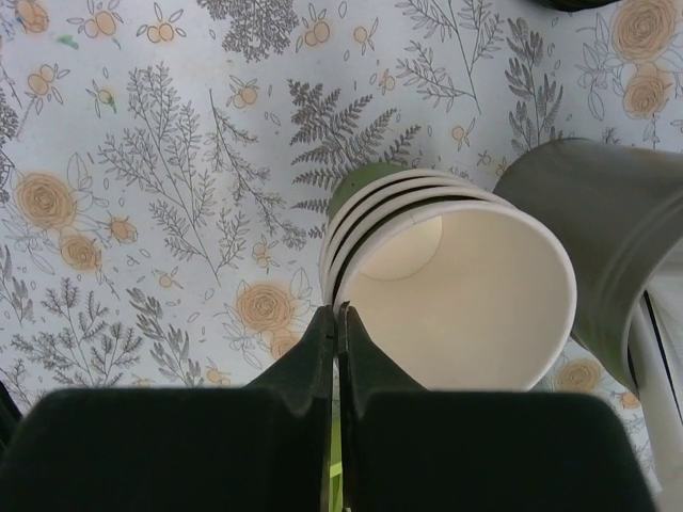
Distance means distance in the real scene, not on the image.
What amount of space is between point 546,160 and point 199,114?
0.738ft

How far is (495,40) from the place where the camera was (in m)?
0.260

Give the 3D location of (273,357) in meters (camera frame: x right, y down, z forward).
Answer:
(-0.055, 0.079, 0.340)

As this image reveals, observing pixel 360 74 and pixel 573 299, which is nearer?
pixel 573 299

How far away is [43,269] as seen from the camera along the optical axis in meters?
0.312

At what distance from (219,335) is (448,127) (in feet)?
0.757

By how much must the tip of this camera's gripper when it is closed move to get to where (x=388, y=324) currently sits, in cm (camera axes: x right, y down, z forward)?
(2.4, 1.1, 4.9)

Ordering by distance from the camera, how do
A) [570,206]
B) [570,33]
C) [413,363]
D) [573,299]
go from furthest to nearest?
1. [570,33]
2. [570,206]
3. [413,363]
4. [573,299]

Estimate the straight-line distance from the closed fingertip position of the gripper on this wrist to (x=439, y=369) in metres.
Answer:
0.056

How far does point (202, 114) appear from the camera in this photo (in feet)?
0.900

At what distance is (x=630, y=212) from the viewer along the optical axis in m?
0.171

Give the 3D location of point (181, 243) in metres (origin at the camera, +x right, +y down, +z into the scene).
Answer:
(-0.117, -0.012, 0.306)

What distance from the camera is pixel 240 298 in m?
0.321

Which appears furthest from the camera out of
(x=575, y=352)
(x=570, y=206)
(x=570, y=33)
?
(x=575, y=352)

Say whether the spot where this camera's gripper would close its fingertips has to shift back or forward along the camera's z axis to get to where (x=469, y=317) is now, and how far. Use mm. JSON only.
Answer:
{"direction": "forward", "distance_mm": 37}

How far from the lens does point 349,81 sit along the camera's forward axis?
0.880 ft

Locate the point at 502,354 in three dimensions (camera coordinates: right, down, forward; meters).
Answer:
(0.064, 0.038, 0.168)

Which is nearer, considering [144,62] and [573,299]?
[573,299]

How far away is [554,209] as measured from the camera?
221 mm

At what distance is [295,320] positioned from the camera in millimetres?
328

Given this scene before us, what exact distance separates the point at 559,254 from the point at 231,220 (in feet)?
0.729

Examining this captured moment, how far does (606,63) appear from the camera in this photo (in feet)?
0.870

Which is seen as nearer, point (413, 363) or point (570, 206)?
point (413, 363)

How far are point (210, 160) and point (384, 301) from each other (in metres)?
0.159

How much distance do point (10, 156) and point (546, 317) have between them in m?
0.341

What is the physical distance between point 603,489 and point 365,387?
51mm

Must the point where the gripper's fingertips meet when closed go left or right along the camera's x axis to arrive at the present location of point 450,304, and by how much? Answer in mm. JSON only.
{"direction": "right", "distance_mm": 52}
